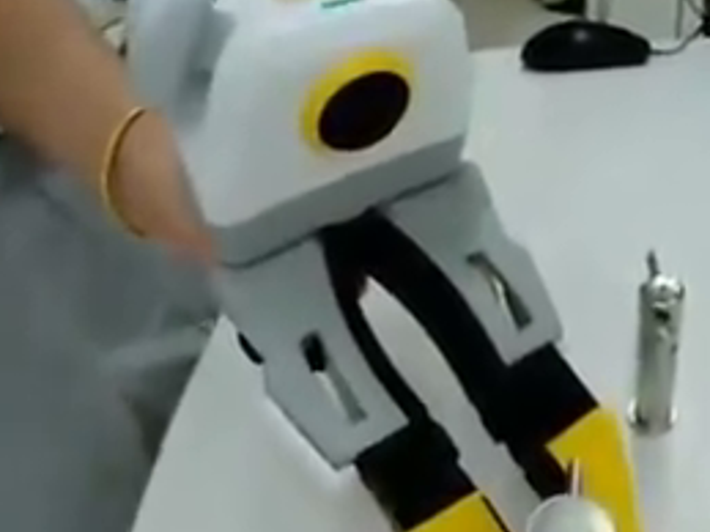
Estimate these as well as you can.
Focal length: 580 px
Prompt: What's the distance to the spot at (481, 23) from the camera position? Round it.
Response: 322 centimeters.

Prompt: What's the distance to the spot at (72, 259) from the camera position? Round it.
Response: 31 centimeters.

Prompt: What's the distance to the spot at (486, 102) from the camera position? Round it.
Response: 43 centimeters.

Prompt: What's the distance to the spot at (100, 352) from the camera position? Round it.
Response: 31 centimeters.

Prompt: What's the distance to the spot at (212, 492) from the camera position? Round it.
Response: 23 centimeters.

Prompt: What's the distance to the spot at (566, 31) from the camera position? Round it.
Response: 44 centimeters.

